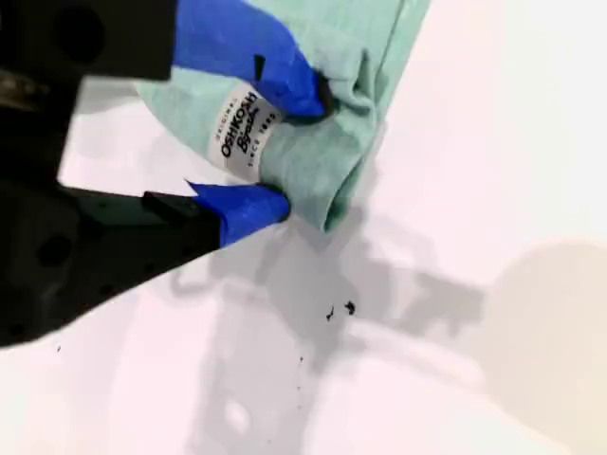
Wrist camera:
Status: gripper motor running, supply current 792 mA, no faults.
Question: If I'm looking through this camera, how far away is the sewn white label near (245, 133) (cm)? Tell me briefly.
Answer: Around 13.7 centimeters.

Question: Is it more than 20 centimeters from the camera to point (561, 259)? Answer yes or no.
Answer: no

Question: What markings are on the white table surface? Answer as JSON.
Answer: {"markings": "small black specks"}

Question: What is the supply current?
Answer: The supply current is 792 mA.

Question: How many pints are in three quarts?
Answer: Six pints.

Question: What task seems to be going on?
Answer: The gripper seems to be grasping or handling a piece of green fabric on a white surface.

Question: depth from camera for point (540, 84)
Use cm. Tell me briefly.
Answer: 9.9 centimeters, roughly.

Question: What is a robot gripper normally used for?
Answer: It is used to grasp, hold and move objects.

